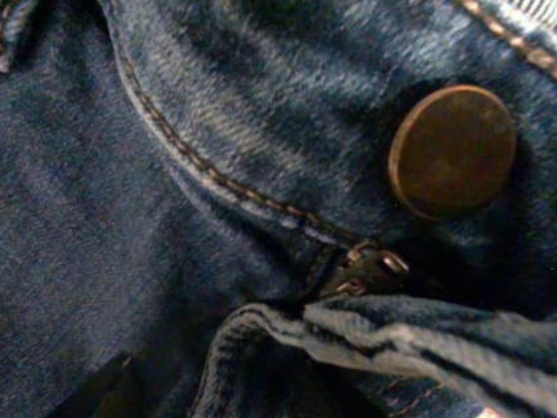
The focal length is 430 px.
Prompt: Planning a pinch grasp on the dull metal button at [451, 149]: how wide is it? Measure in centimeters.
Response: approx. 2.4 centimeters

